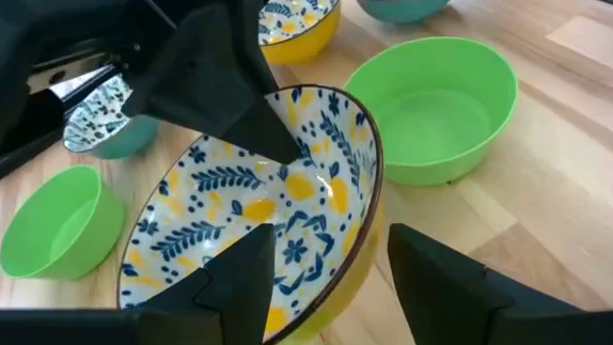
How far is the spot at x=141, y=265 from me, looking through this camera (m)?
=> Approximately 0.156 m.
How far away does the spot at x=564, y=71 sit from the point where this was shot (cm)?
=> I'd say 26.6 cm.
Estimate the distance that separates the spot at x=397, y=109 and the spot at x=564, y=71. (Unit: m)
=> roughly 0.125 m
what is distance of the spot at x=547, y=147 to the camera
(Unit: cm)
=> The depth is 23.7 cm.
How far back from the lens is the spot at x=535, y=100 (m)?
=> It's 0.260 m away.
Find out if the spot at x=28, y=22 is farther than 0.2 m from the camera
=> No
